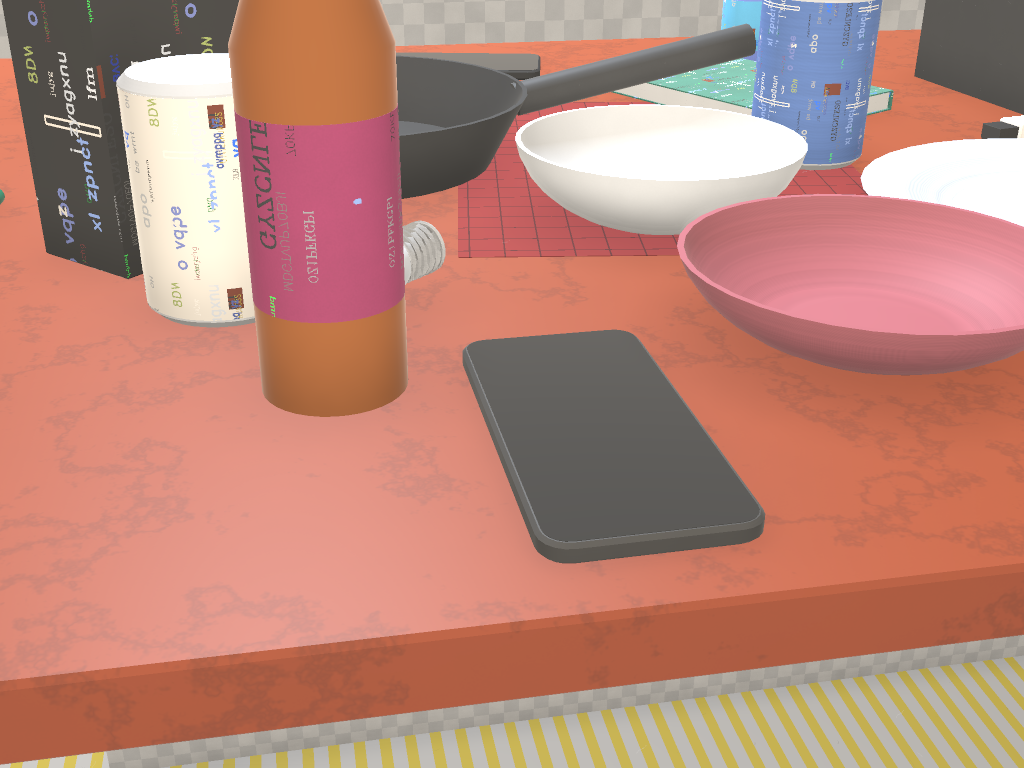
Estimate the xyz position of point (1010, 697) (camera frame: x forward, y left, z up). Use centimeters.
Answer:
(170.8, -71.0, -44.7)

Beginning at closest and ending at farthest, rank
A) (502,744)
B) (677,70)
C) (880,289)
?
(880,289) < (677,70) < (502,744)

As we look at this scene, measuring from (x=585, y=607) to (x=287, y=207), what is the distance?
0.596ft

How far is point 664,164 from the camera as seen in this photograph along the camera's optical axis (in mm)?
739

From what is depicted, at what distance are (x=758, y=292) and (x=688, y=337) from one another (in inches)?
2.05

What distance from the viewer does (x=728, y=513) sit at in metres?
0.393

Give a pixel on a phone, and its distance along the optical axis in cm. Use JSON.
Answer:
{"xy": [605, 449], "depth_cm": 43.1}

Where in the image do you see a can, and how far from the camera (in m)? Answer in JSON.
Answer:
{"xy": [187, 188], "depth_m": 0.514}

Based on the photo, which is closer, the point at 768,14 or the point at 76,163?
the point at 76,163

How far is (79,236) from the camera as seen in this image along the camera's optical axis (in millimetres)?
609

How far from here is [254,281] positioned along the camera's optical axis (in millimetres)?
461

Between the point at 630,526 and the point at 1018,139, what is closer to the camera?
the point at 630,526

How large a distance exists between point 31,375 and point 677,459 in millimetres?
273

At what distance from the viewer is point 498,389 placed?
1.553ft

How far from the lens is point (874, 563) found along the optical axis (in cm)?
38.2

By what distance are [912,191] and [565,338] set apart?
29.4cm

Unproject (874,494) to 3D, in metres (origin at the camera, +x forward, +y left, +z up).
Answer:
(0.419, -0.127, -0.039)

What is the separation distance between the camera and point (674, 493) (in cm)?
40.4

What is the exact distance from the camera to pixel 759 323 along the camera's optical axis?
0.479m
